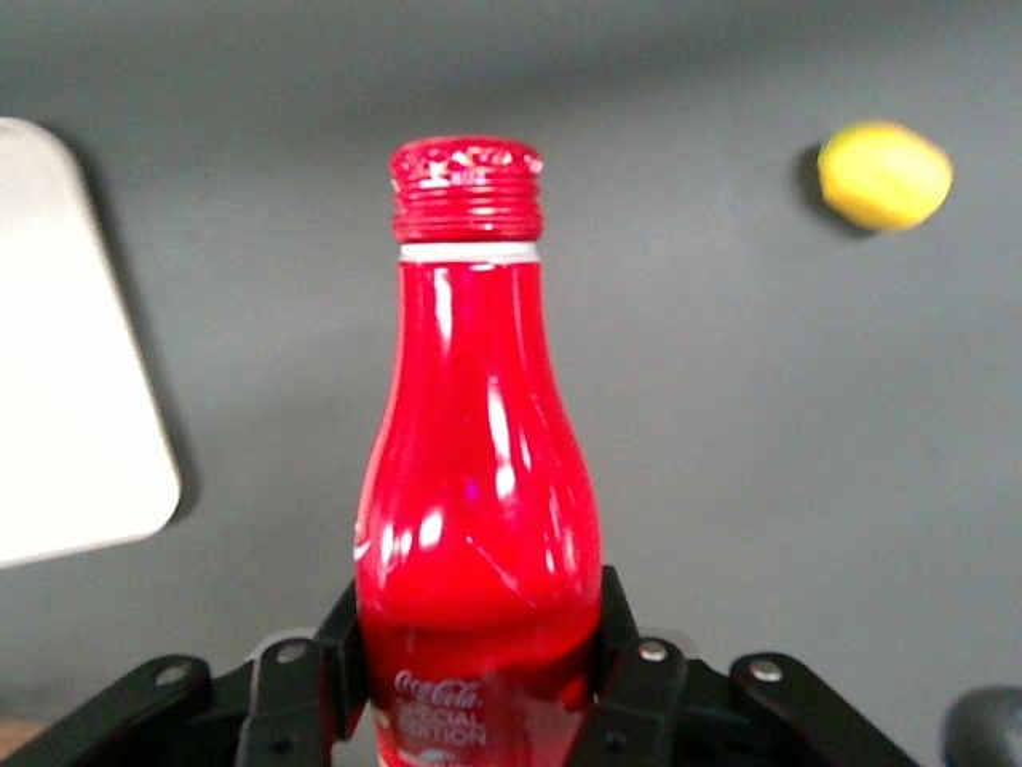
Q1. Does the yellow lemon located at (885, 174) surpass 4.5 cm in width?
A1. Yes.

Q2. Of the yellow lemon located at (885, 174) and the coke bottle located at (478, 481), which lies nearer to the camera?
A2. The coke bottle.

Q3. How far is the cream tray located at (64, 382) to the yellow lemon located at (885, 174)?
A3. Around 53.4 cm.

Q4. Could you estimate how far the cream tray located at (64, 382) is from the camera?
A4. Around 39.7 cm.

